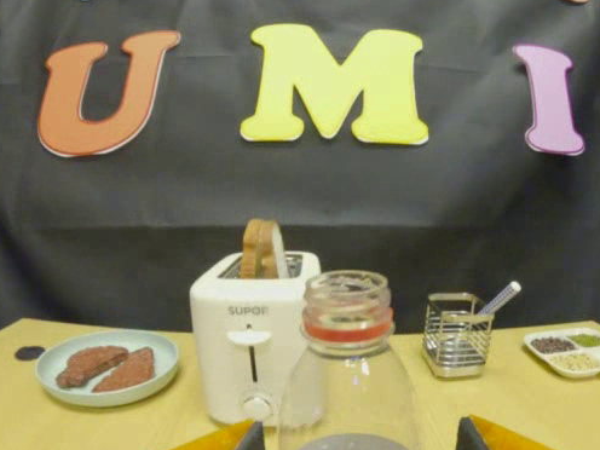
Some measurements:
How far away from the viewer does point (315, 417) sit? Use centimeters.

12.2

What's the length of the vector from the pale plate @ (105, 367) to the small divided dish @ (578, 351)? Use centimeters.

64.3

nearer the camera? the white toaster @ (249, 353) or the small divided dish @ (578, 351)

white toaster

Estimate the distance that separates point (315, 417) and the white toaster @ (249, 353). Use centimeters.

21.6

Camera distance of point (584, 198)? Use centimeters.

68.9

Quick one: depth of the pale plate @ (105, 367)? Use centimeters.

44.3

